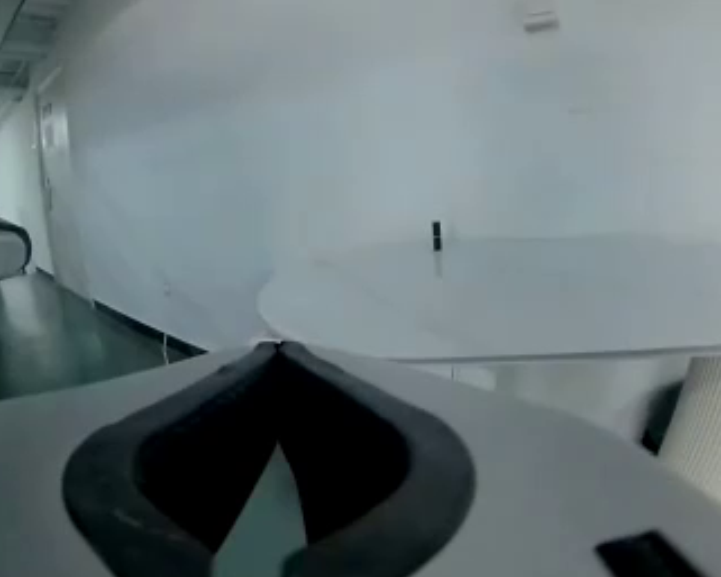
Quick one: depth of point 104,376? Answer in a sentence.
From where the picture was taken, point 104,376 is about 1.59 metres away.
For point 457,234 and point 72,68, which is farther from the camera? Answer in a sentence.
Ranking point 457,234 and point 72,68 by depth, the farther comes out as point 72,68.
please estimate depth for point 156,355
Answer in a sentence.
Point 156,355 appears at a camera distance of 1.84 metres.
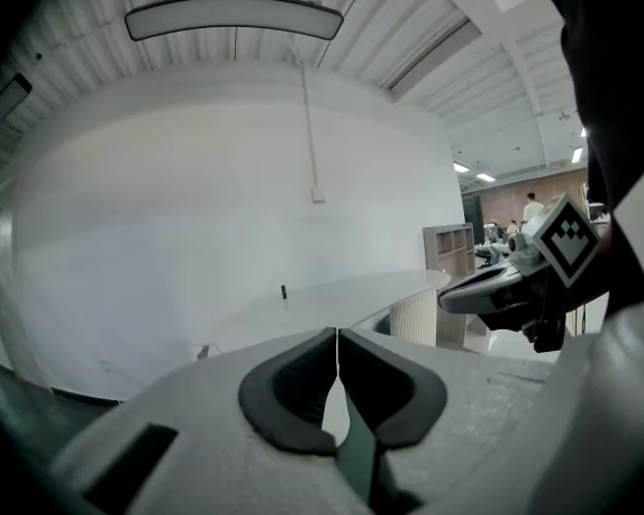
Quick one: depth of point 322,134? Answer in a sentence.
From where the picture was taken, point 322,134 is about 1.05 metres away.
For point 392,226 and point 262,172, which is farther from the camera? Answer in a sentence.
Ranking point 392,226 and point 262,172 by depth, the farther comes out as point 392,226.
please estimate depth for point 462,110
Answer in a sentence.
Point 462,110 appears at a camera distance of 1.43 metres.
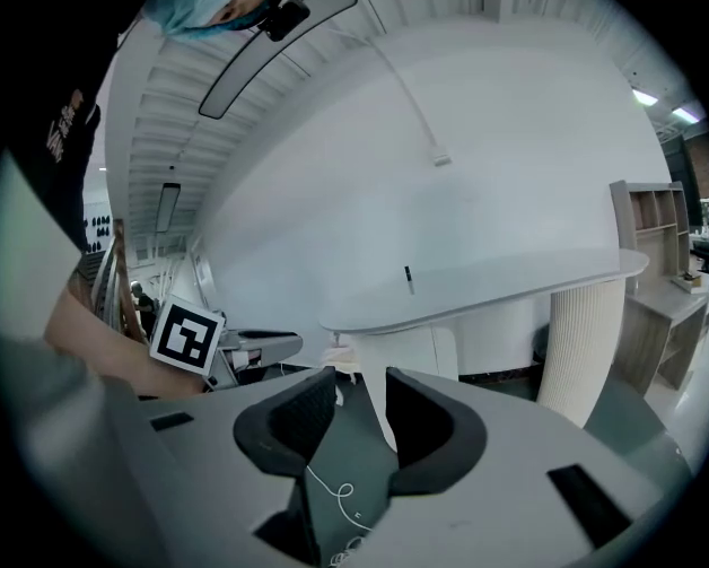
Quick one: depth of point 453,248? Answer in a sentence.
From where the picture was taken, point 453,248 is about 0.77 metres away.
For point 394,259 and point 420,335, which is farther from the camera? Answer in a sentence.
Ranking point 394,259 and point 420,335 by depth, the farther comes out as point 394,259.
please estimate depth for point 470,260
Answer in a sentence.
Point 470,260 appears at a camera distance of 0.75 metres.
